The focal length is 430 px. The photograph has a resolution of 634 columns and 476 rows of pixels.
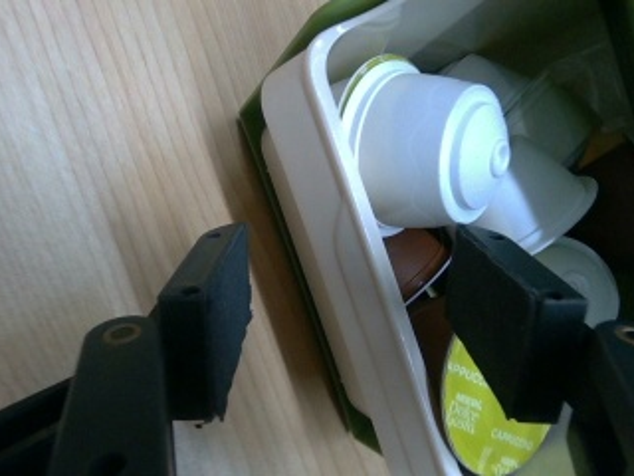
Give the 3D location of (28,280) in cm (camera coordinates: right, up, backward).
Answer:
(-7.0, -1.0, -10.2)

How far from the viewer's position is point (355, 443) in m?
0.182

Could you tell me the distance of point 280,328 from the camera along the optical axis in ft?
0.535

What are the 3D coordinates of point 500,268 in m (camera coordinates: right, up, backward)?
(0.032, -0.005, -0.077)

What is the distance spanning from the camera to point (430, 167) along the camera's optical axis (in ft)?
0.357

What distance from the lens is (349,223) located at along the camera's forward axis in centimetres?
10.8

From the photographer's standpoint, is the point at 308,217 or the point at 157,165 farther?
the point at 157,165

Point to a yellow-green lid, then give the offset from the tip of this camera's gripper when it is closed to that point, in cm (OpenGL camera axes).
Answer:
(472,405), offset (3.4, -3.6, 0.2)

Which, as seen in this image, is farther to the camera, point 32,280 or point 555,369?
point 32,280

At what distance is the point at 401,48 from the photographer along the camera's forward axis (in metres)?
0.143

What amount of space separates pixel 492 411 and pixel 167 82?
0.144 meters

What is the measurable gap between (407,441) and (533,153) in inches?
3.88

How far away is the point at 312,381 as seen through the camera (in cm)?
17.0

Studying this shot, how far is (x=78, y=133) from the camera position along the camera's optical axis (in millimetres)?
120

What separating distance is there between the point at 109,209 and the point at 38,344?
40 millimetres

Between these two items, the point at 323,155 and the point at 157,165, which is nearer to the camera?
the point at 323,155

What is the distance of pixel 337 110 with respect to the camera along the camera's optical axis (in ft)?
0.356

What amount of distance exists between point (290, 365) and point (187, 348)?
0.100 meters
